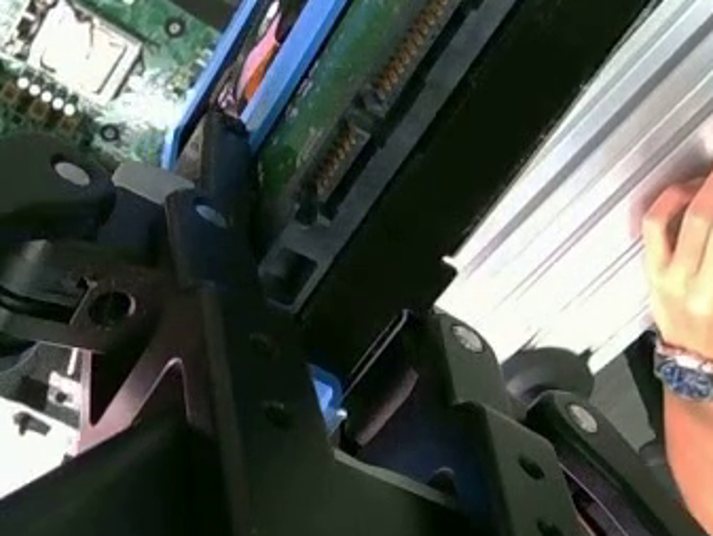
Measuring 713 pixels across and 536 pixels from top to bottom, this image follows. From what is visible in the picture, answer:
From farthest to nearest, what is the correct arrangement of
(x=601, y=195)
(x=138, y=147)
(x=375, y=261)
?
(x=601, y=195)
(x=138, y=147)
(x=375, y=261)

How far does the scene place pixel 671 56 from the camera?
0.513m

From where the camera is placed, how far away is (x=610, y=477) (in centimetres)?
11.7

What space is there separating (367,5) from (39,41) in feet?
1.173

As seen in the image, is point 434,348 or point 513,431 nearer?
point 513,431

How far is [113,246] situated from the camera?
11.5 centimetres

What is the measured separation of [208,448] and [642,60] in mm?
489

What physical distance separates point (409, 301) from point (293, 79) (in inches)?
1.79

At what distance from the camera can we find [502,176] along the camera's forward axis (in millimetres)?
121

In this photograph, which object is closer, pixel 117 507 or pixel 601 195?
pixel 117 507

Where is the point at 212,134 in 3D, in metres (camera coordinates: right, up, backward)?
(-0.026, 0.024, -0.148)

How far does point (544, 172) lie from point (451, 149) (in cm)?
44.2

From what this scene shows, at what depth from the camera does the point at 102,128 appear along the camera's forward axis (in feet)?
1.554

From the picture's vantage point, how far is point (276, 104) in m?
0.148

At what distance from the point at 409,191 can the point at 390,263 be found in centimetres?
1.2

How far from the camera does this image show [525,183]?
547mm

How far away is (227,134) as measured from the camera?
0.150 meters

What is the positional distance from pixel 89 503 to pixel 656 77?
50.9cm

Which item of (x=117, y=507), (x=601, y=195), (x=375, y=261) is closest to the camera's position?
(x=117, y=507)

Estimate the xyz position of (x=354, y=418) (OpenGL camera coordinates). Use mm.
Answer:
(-1, -23, -132)

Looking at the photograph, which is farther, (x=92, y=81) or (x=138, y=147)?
(x=138, y=147)

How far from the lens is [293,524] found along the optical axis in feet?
0.235

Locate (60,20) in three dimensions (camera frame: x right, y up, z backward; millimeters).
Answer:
(-159, 133, -431)
